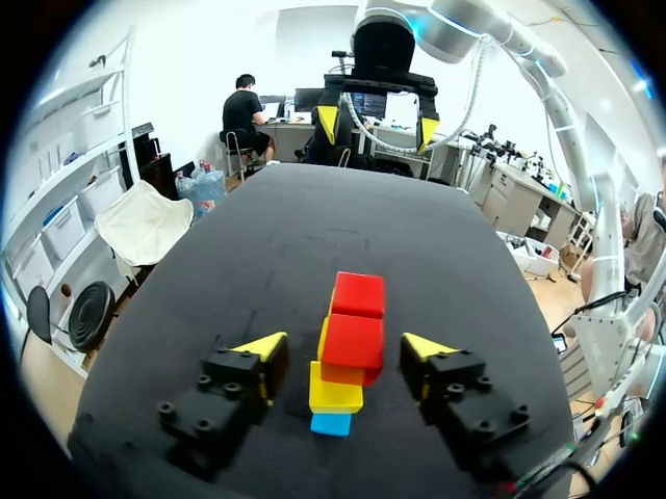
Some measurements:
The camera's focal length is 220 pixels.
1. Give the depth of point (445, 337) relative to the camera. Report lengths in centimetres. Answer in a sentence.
I'd estimate 23.8 cm.
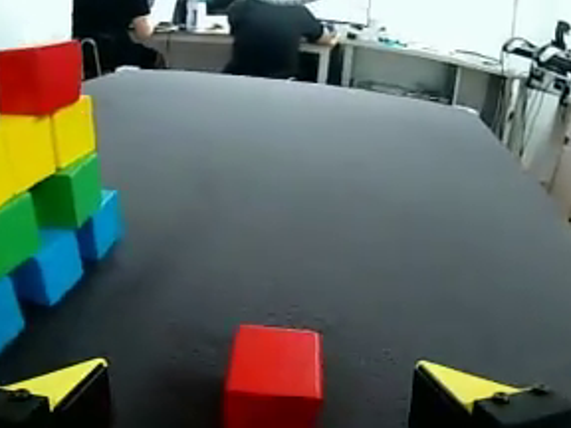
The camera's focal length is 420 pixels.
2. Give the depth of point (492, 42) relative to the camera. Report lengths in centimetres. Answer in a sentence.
I'd estimate 249.4 cm.
